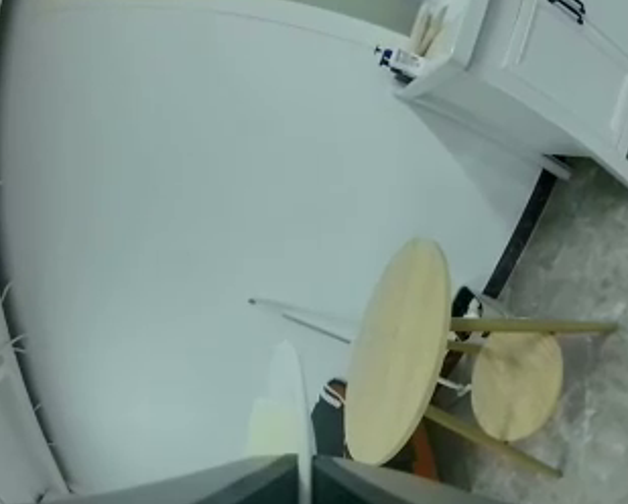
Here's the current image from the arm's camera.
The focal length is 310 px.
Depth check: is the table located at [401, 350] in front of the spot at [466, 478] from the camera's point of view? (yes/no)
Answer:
Yes
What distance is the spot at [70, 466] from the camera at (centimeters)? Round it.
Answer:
That's 207 cm.
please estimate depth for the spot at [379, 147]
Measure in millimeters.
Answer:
The depth is 1189 mm.
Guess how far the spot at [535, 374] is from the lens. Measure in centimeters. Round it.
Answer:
Approximately 69 cm.
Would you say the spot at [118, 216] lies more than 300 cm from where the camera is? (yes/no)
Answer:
No
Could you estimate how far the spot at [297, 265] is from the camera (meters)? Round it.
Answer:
Somewhere near 1.35 m.
